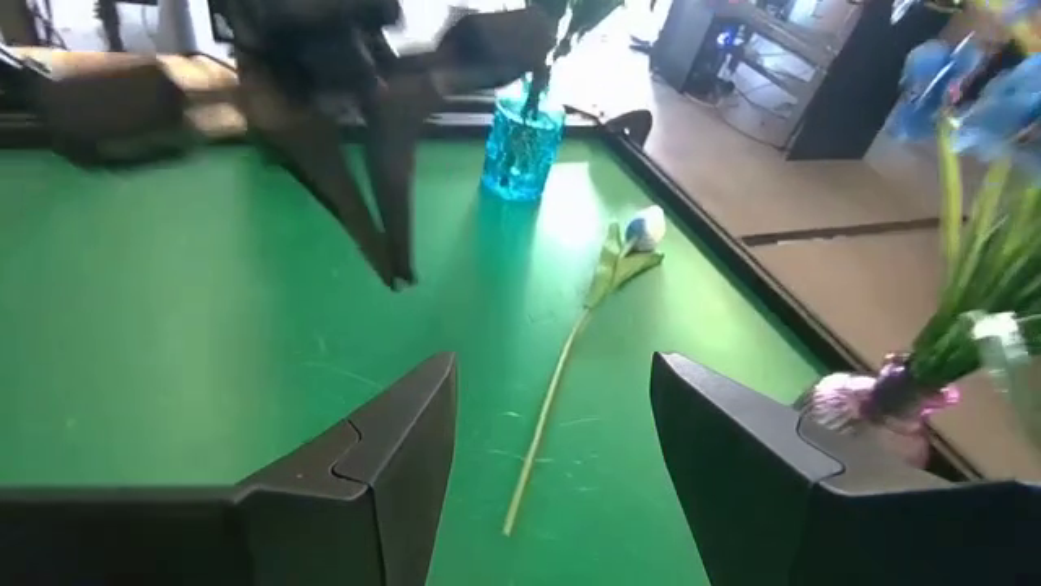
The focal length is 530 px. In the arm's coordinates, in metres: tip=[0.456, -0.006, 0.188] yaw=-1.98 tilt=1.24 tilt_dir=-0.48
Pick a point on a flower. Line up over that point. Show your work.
Flower: pixel (640, 231)
Spot straight below the gripper: below the picture
Offset right in the picture: about 0.140 m
Offset up in the picture: about 0.338 m
Picture right, in the arm's axes = (cos(yaw), sin(yaw)) = (cos(-1.98), sin(-1.98)) = (-0.398, -0.917)
Picture up, in the arm's axes = (-sin(yaw), cos(yaw)) = (0.917, -0.398)
Move = offset right * picture right + offset up * picture up = 0.140 * (-0.398, -0.917) + 0.338 * (0.917, -0.398) = (0.254, -0.263) m
Target = tip + move = (0.456, -0.006) + (0.254, -0.263) = (0.710, -0.269) m
Length of the move = sqrt(0.254^2 + (-0.263)^2) = 0.366 m
Already lined up (within 0.02 m)? 0.366 >= 0.02, so no
